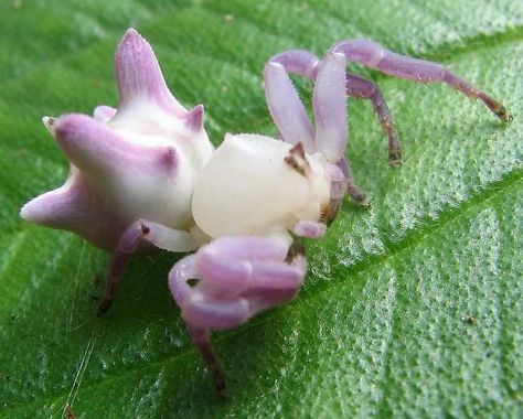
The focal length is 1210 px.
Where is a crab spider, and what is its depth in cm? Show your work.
Pixel: (220, 185)
Edge pixels: (34, 222), (478, 89)
Size in pixels = sqrt((478 - 34)**2 + (222 - 89)**2) = 463 px
Real size ~ 1.2 cm
Depth = focal length * real size / size in pixels = 1210 * 1.2 / 463 = 3.1 cm
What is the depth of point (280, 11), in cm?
3.9
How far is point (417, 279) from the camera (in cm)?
3.0
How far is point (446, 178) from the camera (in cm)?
3.2
